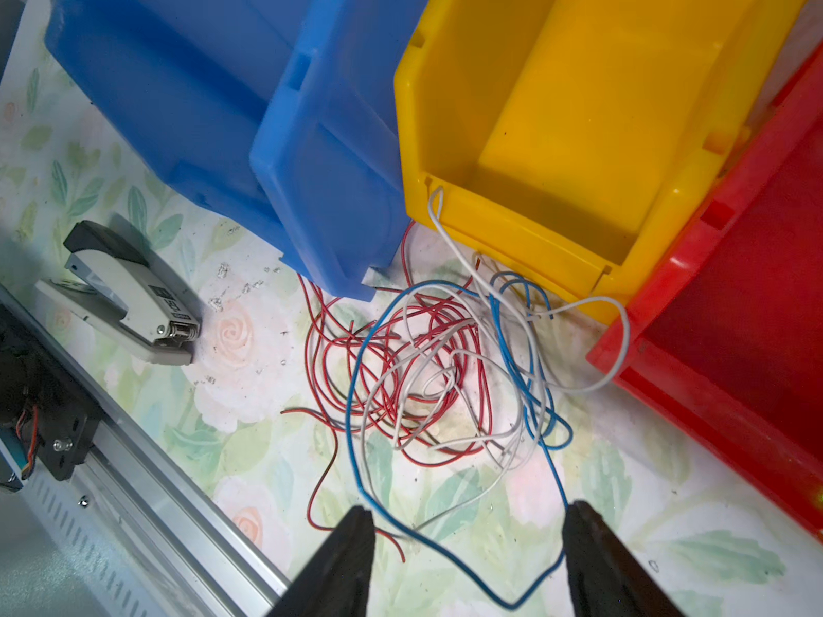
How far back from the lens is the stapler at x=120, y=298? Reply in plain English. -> Approximately 261 millimetres.
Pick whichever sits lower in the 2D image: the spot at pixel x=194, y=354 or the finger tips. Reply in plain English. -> In the 2D image, the finger tips appear lower than the spot at pixel x=194, y=354.
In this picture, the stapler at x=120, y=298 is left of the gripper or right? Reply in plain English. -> I'm going with left.
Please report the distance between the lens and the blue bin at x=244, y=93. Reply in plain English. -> Estimated at 222 millimetres.
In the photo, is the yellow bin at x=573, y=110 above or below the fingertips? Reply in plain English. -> The yellow bin at x=573, y=110 appears above the fingertips in the photo.
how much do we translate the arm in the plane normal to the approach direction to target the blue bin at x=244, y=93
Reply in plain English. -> That's 140 millimetres to the left and 110 millimetres up.
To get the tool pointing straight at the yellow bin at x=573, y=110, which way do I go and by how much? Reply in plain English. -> 61 millimetres to the right and 99 millimetres up, then it's aligned.
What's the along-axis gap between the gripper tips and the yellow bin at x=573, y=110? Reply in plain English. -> 157 millimetres along the approach axis.
